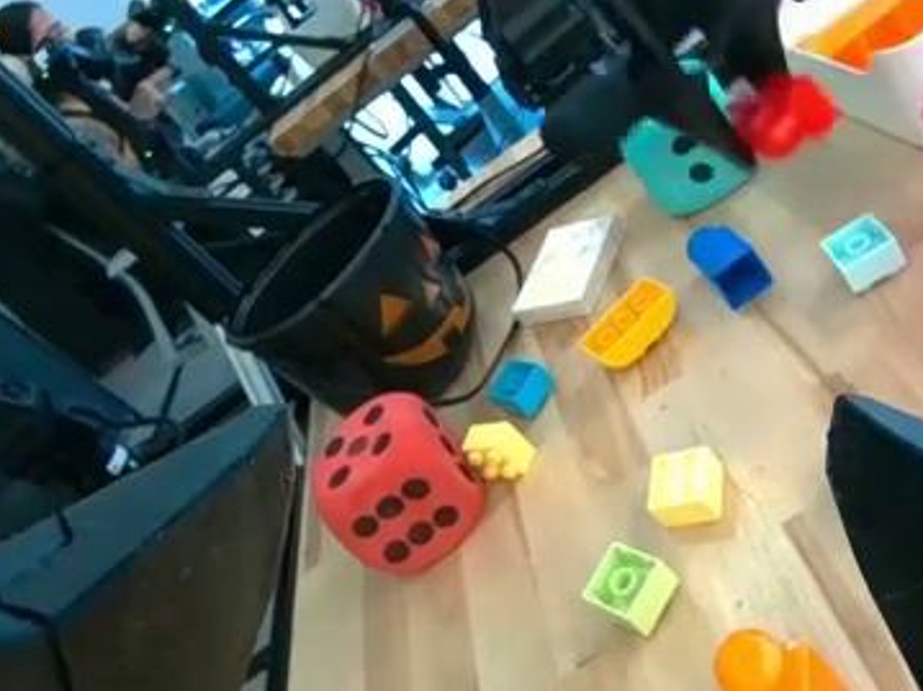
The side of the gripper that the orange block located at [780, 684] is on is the right.
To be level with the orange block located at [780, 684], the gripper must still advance 0.13 meters.
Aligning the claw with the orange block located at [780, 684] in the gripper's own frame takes 0.09 meters to the right and 0.18 meters down.
